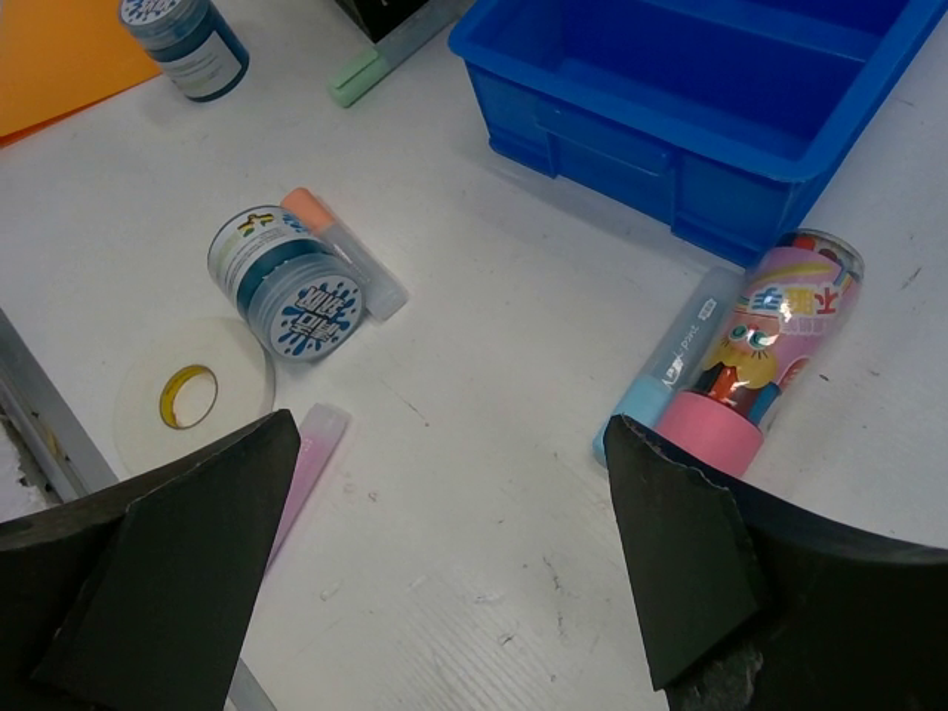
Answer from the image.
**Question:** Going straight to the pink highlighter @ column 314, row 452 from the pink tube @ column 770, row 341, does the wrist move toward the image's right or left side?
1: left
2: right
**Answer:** 1: left

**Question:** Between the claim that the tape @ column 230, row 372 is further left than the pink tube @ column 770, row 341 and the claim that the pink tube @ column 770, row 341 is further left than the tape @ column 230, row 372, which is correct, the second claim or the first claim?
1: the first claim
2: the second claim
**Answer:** 1: the first claim

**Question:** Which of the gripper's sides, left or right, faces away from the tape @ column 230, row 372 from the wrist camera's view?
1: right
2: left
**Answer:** 1: right

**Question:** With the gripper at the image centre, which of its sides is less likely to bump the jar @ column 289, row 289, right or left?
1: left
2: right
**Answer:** 2: right

